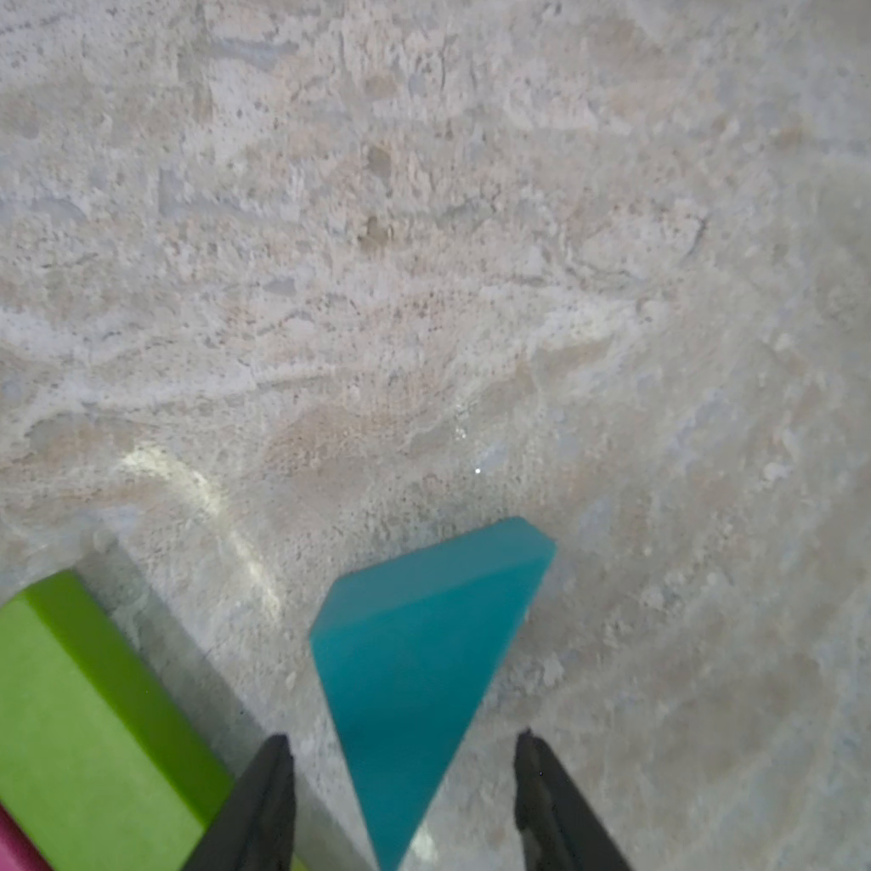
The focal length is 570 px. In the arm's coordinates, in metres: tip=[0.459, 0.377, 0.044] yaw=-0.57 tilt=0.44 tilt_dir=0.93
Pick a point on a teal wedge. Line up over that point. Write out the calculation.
Teal wedge: pixel (415, 671)
Spot straight below the gripper: (416, 751)
Gap right in the picture ≈ 0.000 m
Gap up in the picture ≈ 0.013 m
Picture right, in the arm's axes = (cos(yaw), sin(yaw)) = (cos(-0.57), sin(-0.57)) = (0.842, -0.540)
Picture up, in the arm's axes = (-sin(yaw), cos(yaw)) = (0.540, 0.842)
Move = gap right × picture right + gap up × picture up = 0.000 × (0.842, -0.540) + 0.013 × (0.540, 0.842) = (0.007, 0.011) m
New position = tip + move = (0.459, 0.377) + (0.007, 0.011) = (0.466, 0.388) m
Distance to move = √(0.007² + 0.011²) = 0.013 m
Lined up already (within 0.02 m)? 0.013 < 0.02, so yes
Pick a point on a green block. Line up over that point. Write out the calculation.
Green block: pixel (58, 706)
Spot straight below the gripper: (416, 751)
Gap right in the picture ≈ -0.067 m
Gap up in the picture ≈ 0.003 m
Picture right, in the arm's axes = (cos(yaw), sin(yaw)) = (cos(-0.57), sin(-0.57)) = (0.842, -0.540)
Picture up, in the arm's axes = (-sin(yaw), cos(yaw)) = (0.540, 0.842)
Move = gap right × picture right + gap up × picture up = -0.067 × (0.842, -0.540) + 0.003 × (0.540, 0.842) = (-0.055, 0.039) m
New position = tip + move = (0.459, 0.377) + (-0.055, 0.039) = (0.404, 0.416) m
Distance to move = √((-0.055)² + 0.039²) = 0.067 m
Lined up already (within 0.02 m)? 0.067 ≥ 0.02, so no
